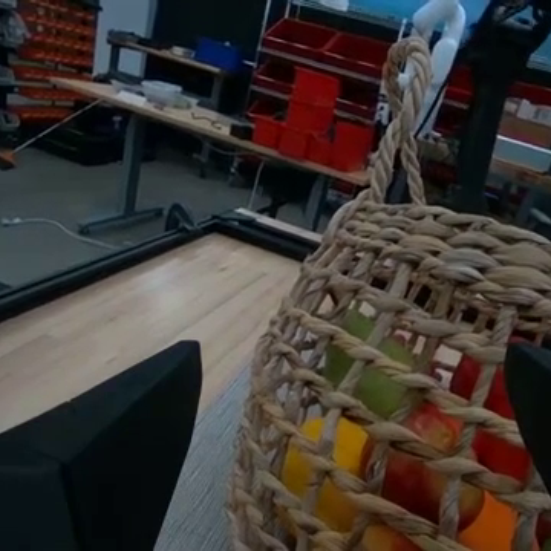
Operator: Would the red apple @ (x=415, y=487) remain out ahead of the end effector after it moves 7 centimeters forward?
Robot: no
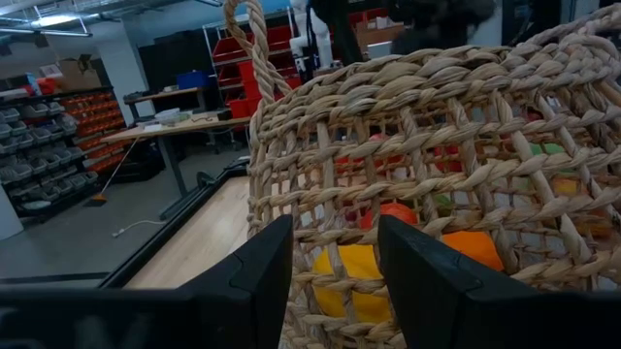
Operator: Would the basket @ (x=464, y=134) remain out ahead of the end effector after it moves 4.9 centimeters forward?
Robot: no
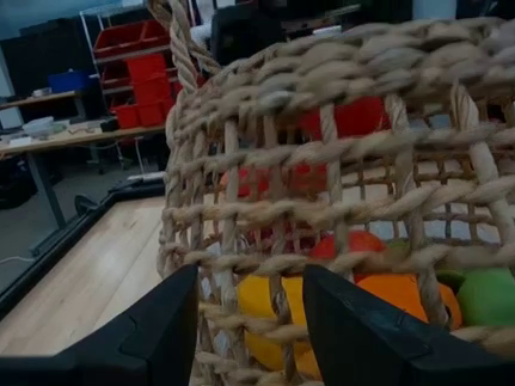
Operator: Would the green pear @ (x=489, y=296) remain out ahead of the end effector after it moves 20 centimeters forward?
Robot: no
